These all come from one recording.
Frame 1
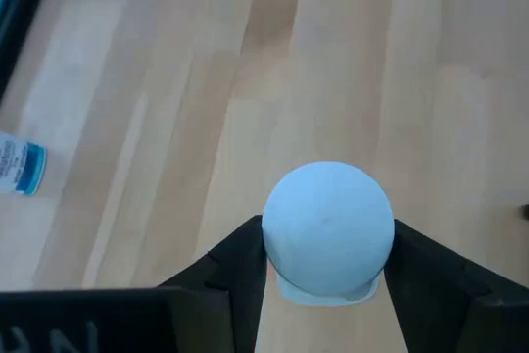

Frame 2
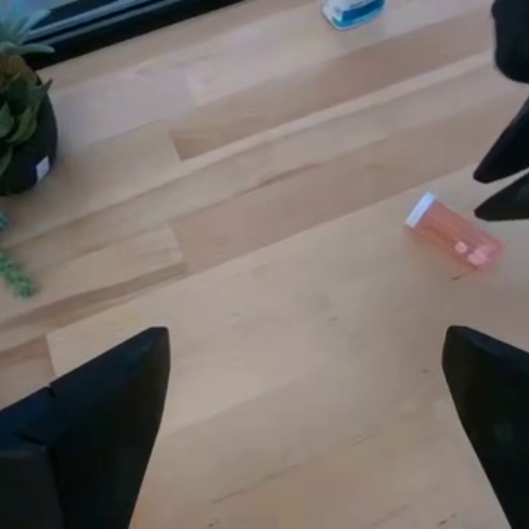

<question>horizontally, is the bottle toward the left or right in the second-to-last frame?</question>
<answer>Left.</answer>
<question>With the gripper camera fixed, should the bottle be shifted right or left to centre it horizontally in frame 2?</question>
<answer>Left.</answer>
